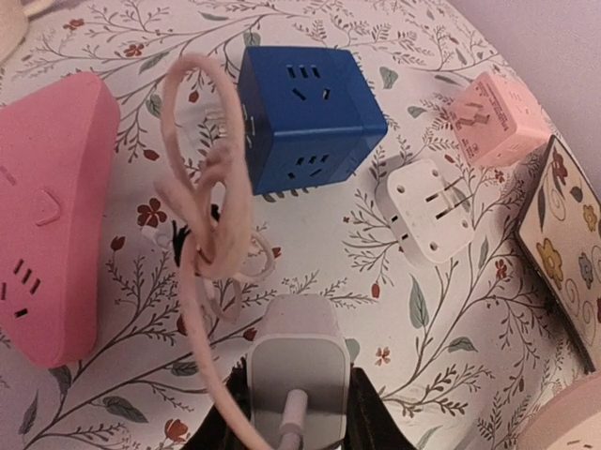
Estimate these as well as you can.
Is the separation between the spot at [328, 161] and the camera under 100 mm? No.
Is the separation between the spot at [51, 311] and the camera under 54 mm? No.
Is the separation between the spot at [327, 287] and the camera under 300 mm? Yes.
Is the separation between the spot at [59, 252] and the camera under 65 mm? No.
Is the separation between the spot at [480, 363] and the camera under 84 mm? No.
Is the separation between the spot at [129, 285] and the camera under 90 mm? No.
